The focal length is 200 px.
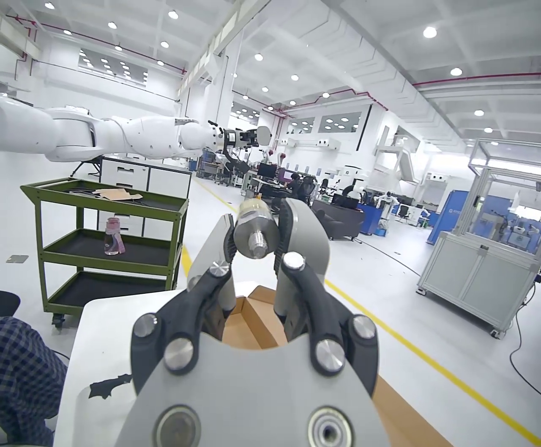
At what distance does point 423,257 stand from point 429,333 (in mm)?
2469

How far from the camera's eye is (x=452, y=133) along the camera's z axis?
4871mm

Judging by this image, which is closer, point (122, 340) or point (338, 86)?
point (122, 340)

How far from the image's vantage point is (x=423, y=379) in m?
1.157

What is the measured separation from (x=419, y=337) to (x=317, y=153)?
5694mm

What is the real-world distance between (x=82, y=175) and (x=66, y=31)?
15.652ft

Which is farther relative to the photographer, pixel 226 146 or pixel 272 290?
pixel 272 290

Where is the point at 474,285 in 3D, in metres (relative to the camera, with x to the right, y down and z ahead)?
(2.059, 0.675, 1.779)

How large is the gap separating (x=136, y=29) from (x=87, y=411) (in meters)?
7.335

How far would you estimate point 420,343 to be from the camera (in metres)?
1.455

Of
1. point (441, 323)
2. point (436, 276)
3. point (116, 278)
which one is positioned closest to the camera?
point (116, 278)

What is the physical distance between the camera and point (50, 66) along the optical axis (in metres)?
5.321

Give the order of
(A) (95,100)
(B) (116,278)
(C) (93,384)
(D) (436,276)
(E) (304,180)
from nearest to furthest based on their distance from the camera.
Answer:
1. (C) (93,384)
2. (B) (116,278)
3. (D) (436,276)
4. (E) (304,180)
5. (A) (95,100)

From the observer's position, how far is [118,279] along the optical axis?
4.356 feet

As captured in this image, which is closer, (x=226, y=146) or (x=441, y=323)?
(x=226, y=146)

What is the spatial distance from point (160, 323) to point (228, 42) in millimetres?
5223

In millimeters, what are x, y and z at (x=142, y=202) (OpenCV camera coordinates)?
(-712, -78, 1189)

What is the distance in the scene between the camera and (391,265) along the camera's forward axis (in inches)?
114.50

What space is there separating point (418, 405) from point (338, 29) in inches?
168.78

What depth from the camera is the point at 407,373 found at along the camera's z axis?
118.3 cm

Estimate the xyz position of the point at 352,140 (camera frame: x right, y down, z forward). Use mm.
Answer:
(2647, -2218, 5822)

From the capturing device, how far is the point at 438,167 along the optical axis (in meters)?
5.286

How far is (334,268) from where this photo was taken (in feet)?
8.048
